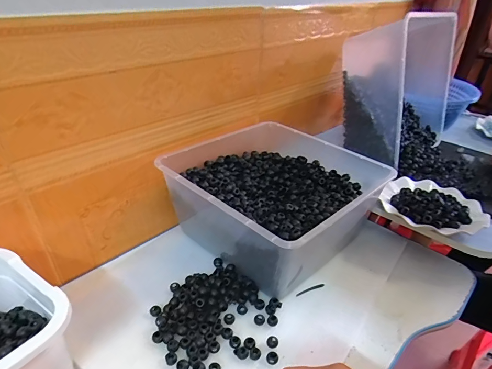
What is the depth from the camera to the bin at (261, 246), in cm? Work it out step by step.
Edges: (157, 158), (314, 273)
Physical size across the line of sight ≈ 35.2 cm
Apparent size = √((314 - 157)² + (273 - 158)²) = 195 px
Focal length ≈ 340 px
Depth = focal length × physical size / apparent size = 340 × 35.2 / 195 = 61.4 cm
